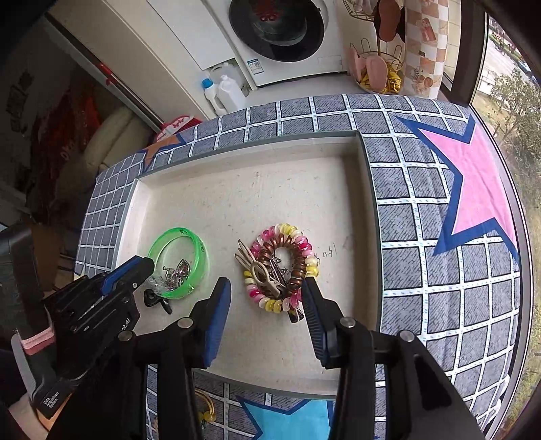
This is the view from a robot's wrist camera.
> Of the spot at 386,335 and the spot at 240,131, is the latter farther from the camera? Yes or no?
yes
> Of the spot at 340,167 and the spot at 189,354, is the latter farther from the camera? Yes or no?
no
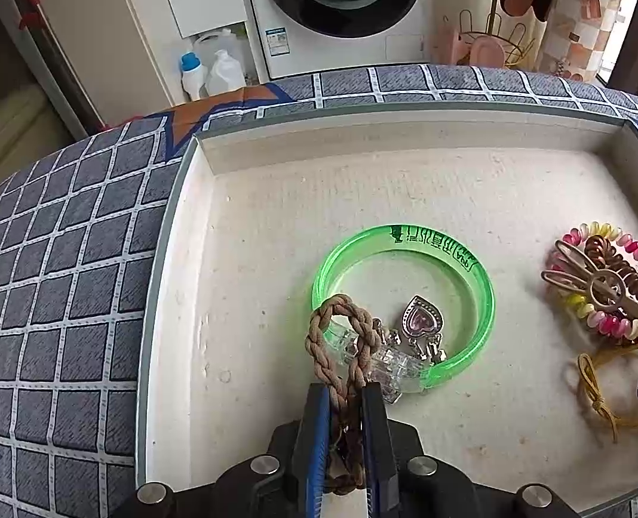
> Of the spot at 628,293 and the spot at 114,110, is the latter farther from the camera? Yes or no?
yes
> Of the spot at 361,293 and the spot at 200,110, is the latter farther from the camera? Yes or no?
yes
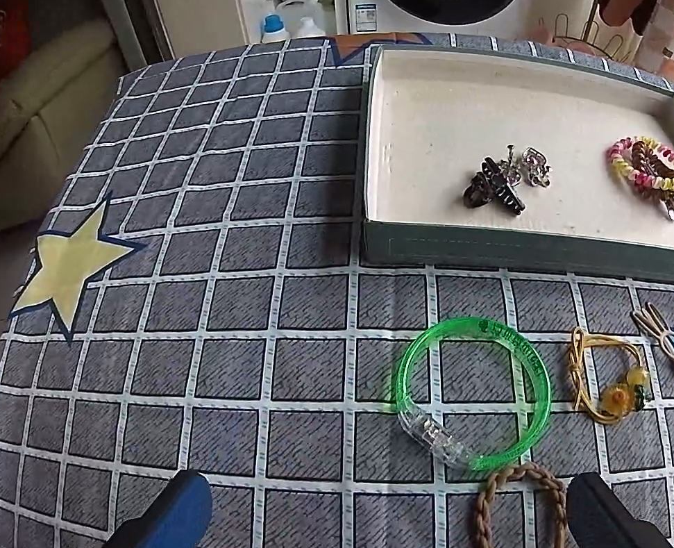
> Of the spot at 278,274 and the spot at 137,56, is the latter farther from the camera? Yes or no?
yes
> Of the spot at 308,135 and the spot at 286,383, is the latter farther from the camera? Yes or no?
no
